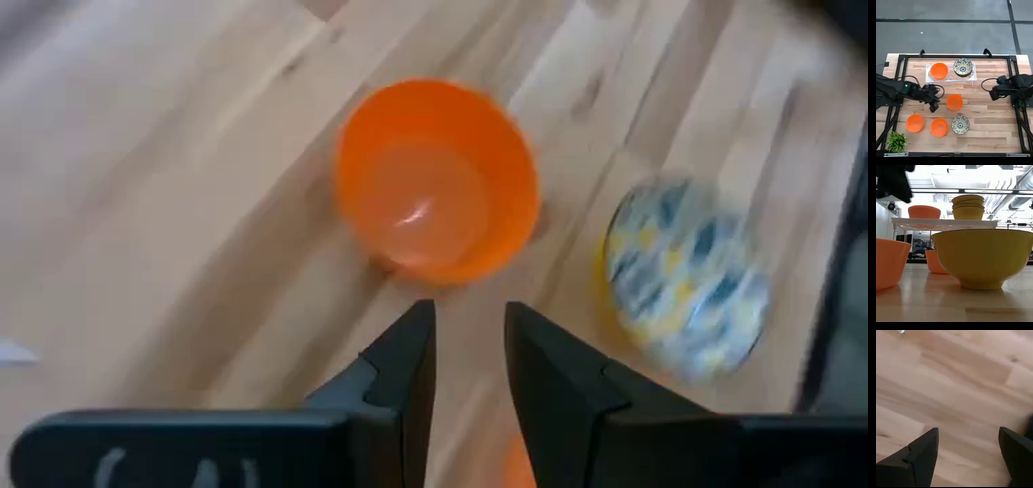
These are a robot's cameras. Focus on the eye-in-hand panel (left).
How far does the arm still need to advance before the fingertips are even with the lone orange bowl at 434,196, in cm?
18.4 cm
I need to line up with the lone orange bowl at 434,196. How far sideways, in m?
0.012 m left
